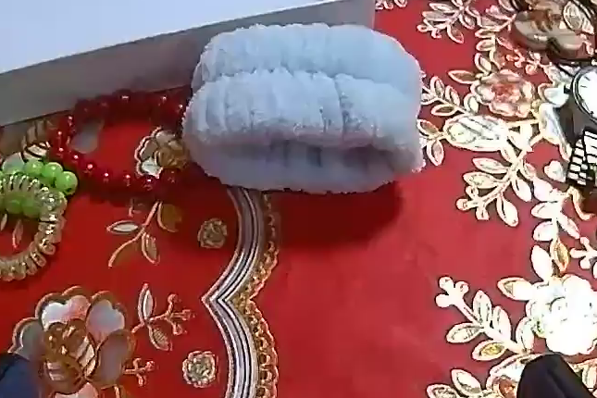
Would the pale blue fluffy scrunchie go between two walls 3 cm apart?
No
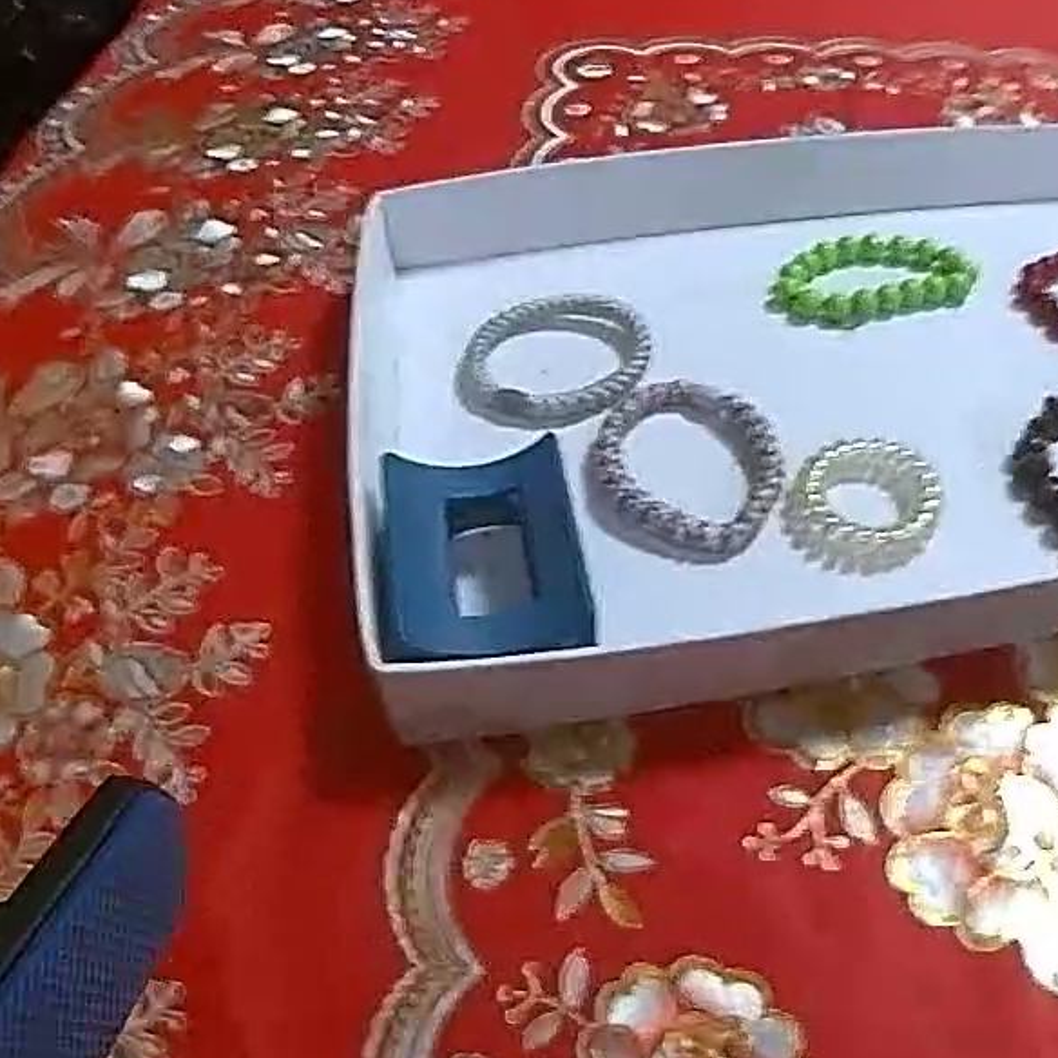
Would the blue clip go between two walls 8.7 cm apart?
Yes
